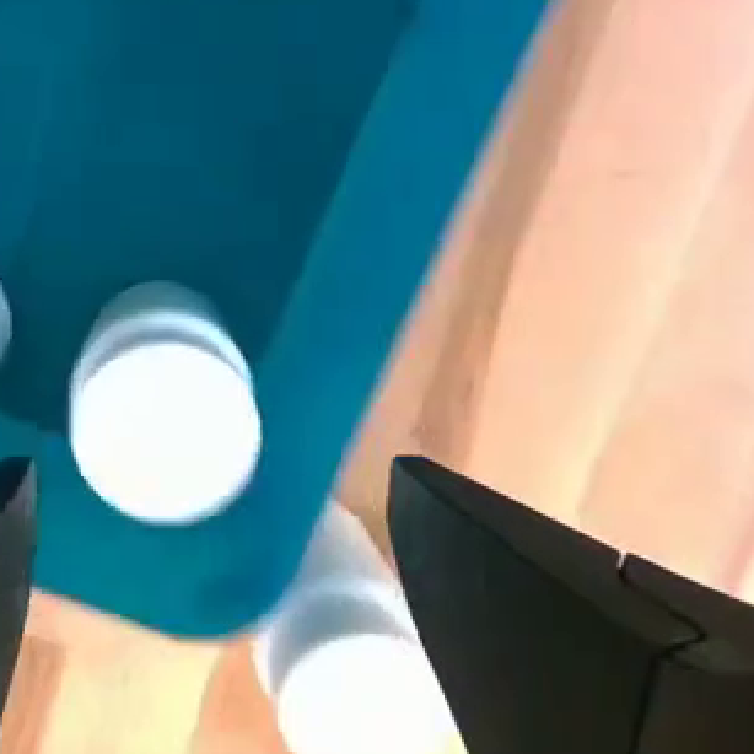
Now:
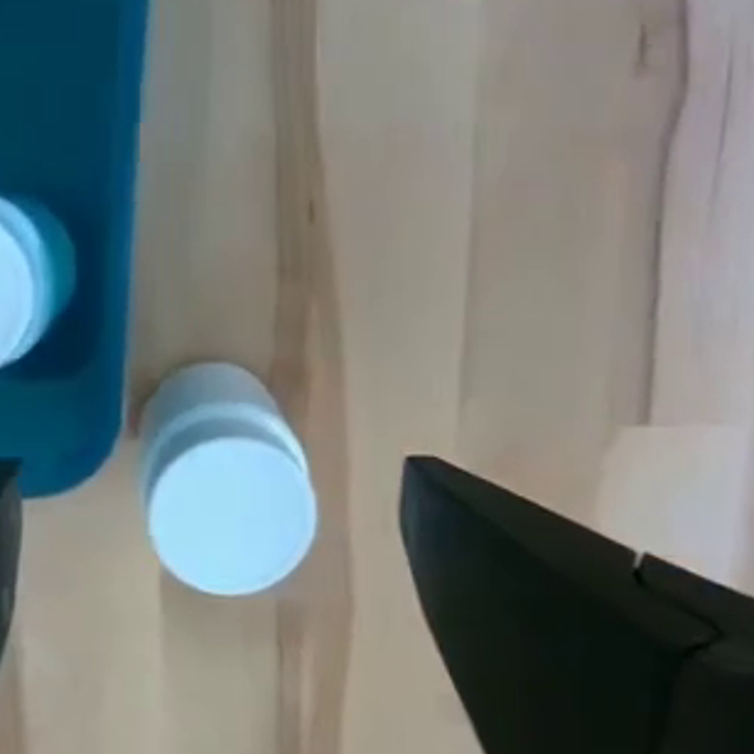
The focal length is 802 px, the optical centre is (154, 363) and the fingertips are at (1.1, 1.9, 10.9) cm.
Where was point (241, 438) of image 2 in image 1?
[379, 633]
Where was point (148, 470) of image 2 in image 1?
[275, 643]
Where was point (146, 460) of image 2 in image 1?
[275, 622]
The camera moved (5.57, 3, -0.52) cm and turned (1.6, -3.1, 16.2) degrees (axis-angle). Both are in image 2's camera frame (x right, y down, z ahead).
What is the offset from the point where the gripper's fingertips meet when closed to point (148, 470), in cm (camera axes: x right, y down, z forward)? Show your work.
Same point in image 1: (275, 643)
Lens distortion: small
Corrected for the turn = (275, 643) rotated by (-1.6, 3.1, -16.2) degrees = (399, 619)
Shift in x = 399 − 148 = 251 px
Pixels from centre = 399 − 154 = 245 px
Depth = (focal length × move right − pixels from centre × move ahead) ÷ shift = (802 × 5.57 − 245 × (-0.52)) ÷ 251 = (4467.14 − (-127.4)) ÷ 251 = 4594.54 ÷ 251 = 18.3 cm
Right of the camera = (x − centre x) × depth ÷ focal length = (148 − 154) × 18.3 ÷ 802 = -0.1 cm
Down from the camera = (y − centre y) × depth ÷ focal length = (470 − 363) × 18.3 ÷ 802 = 2.4 cm
Offset = (right, down, depth) − fingertips = (-0.1, 2.4, 18.3) − (1.1, 1.9, 10.9) = (-1.2, 0.5, 7.4) cm
If I closed now, would that point be between the fingertips? no
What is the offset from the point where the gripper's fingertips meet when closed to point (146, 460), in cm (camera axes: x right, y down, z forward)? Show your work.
Same point in image 1: (275, 622)
Lens distortion: small
Corrected for the turn = (275, 622) rotated by (-1.6, 3.1, -16.2) degrees = (393, 599)
Shift in x = 393 − 146 = 247 px
Pixels from centre = 393 − 154 = 239 px
Depth = (focal length × move right − pixels from centre × move ahead) ÷ shift = (802 × 5.57 − 239 × (-0.52)) ÷ 247 = (4467.14 − (-124.28)) ÷ 247 = 4591.42 ÷ 247 = 18.6 cm
Right of the camera = (x − centre x) × depth ÷ focal length = (146 − 154) × 18.6 ÷ 802 = -0.2 cm
Down from the camera = (y − centre y) × depth ÷ focal length = (460 − 363) × 18.6 ÷ 802 = 2.2 cm
Offset = (right, down, depth) − fingertips = (-0.2, 2.2, 18.6) − (1.1, 1.9, 10.9) = (-1.3, 0.3, 7.7) cm
If I closed now, would that point be between the fingertips? no
